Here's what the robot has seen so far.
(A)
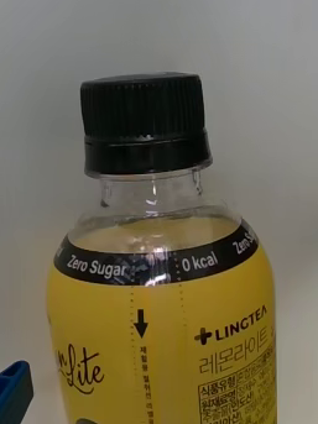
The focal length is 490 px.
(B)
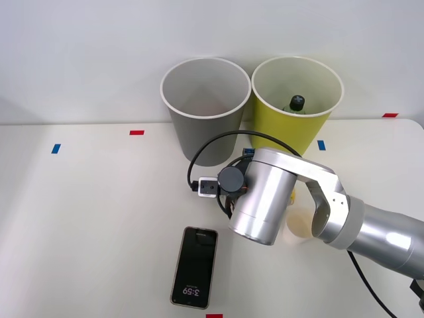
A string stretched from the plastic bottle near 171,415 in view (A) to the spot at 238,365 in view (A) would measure twenty millimetres.
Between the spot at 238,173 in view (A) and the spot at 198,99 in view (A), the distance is sixty-five millimetres.
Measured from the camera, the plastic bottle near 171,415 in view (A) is one hundred fourteen millimetres away.
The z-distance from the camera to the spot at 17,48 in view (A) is one hundred thirty-nine millimetres.
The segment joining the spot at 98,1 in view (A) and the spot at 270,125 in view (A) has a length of seventy-four millimetres.
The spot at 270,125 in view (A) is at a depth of one hundred seventy-nine millimetres.
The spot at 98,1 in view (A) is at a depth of one hundred forty-four millimetres.
